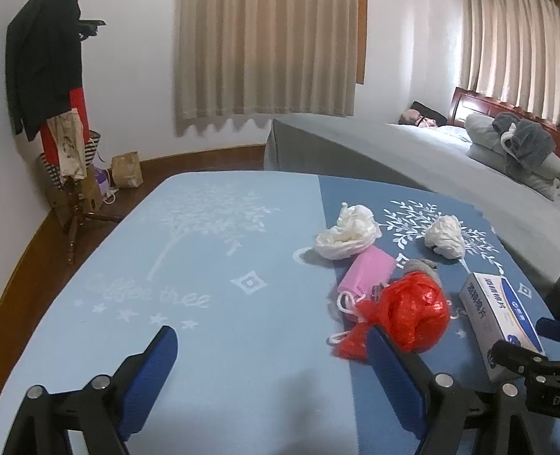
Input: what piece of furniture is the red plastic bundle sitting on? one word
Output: Table
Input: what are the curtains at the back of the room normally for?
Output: They cover a window to block light and give privacy.
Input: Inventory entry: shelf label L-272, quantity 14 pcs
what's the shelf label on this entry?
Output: Shelf label L-272
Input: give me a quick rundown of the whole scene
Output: A blue table with white printed patterns fills the foreground, with crumpled plastic bundles, a pink item and a box on its right side. Behind it are a bed with a grey cover, beige curtains and a stand with dark clothes hanging on it. Dark gripper parts show along the bottom edge.
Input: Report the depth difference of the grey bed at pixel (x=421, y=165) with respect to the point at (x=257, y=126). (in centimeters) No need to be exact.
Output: around -121 centimetres
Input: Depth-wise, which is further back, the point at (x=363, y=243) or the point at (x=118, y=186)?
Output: the point at (x=118, y=186)
